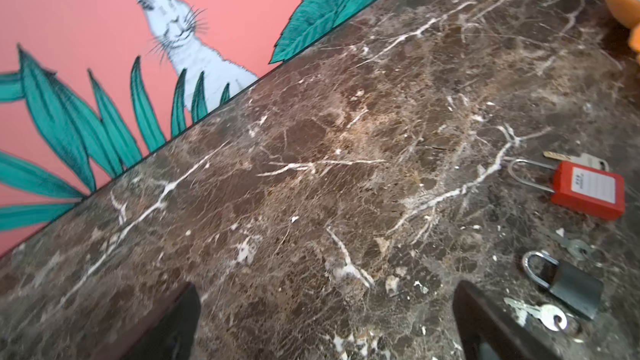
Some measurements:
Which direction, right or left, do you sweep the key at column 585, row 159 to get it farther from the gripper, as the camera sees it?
right
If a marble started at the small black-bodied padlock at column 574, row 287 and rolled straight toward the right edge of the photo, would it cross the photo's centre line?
no
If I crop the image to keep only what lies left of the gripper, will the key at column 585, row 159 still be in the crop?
no
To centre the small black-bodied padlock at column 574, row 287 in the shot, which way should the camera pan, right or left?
right
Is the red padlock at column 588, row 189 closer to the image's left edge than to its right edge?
no
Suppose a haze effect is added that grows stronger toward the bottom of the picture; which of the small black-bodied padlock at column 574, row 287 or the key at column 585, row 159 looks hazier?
the small black-bodied padlock
